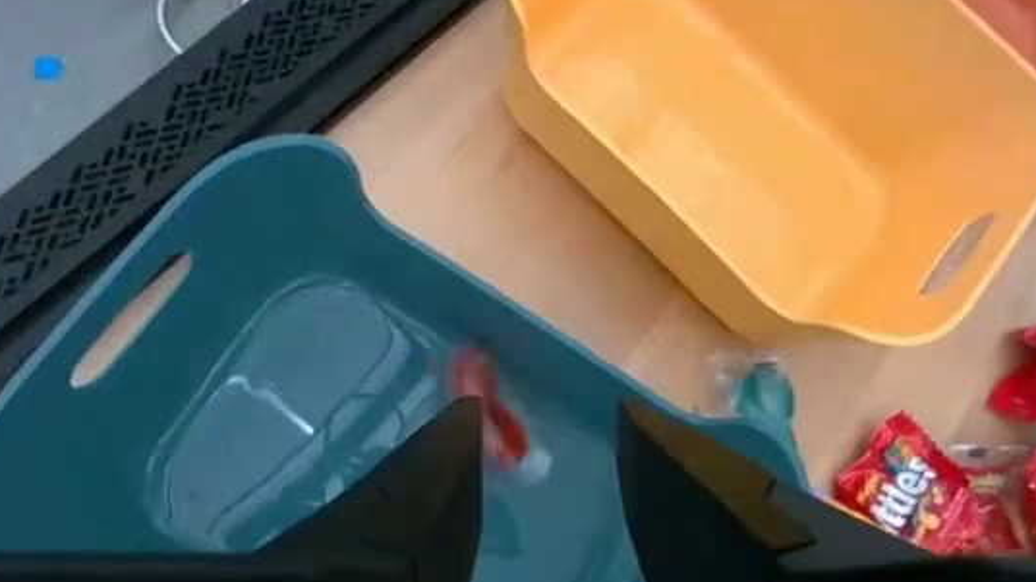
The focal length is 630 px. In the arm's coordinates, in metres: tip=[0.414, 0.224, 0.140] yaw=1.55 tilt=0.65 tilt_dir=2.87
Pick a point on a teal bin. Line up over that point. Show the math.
Teal bin: at (277, 378)
Where the gripper would land: (463, 464)
Gap right in the image ≈ -0.071 m
Gap up in the image ≈ 0.031 m
Image right, in the arm's axes = (cos(yaw), sin(yaw)) = (cos(1.55), sin(1.55)) = (0.021, 1.000)
Image up, in the arm's axes = (-sin(yaw), cos(yaw)) = (-1.000, 0.021)
Move = gap right × image right + gap up × image up = -0.071 × (0.021, 1.000) + 0.031 × (-1.000, 0.021) = (-0.032, -0.070) m
New position = tip + move = (0.414, 0.224) + (-0.032, -0.070) = (0.382, 0.154) m
Distance to move = √((-0.032)² + (-0.070)²) = 0.077 m
Already lined up (within 0.02 m)? 0.077 ≥ 0.02, so no
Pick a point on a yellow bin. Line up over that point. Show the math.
Yellow bin: at (789, 109)
Where the gripper would land: (463, 464)
Gap right in the image ≈ 0.157 m
Gap up in the image ≈ 0.171 m
Image right, in the arm's axes = (cos(yaw), sin(yaw)) = (cos(1.55), sin(1.55)) = (0.021, 1.000)
Image up, in the arm's axes = (-sin(yaw), cos(yaw)) = (-1.000, 0.021)
Move = gap right × image right + gap up × image up = 0.157 × (0.021, 1.000) + 0.171 × (-1.000, 0.021) = (-0.168, 0.161) m
New position = tip + move = (0.414, 0.224) + (-0.168, 0.161) = (0.246, 0.385) m
Distance to move = √((-0.168)² + 0.161²) = 0.233 m
Already lined up (within 0.02 m)? 0.233 ≥ 0.02, so no
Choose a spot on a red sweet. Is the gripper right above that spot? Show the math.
Red sweet: at (905, 486)
Where the gripper would land: (463, 464)
Gap right in the image ≈ 0.185 m
Gap up in the image ≈ -0.009 m
Image right, in the arm's axes = (cos(yaw), sin(yaw)) = (cos(1.55), sin(1.55)) = (0.021, 1.000)
Image up, in the arm's axes = (-sin(yaw), cos(yaw)) = (-1.000, 0.021)
Move = gap right × image right + gap up × image up = 0.185 × (0.021, 1.000) + (-0.009) × (-1.000, 0.021) = (0.013, 0.185) m
New position = tip + move = (0.414, 0.224) + (0.013, 0.185) = (0.427, 0.409) m
Distance to move = √(0.013² + 0.185²) = 0.185 m
Lined up (within 0.02 m)? 0.185 ≥ 0.02, so no
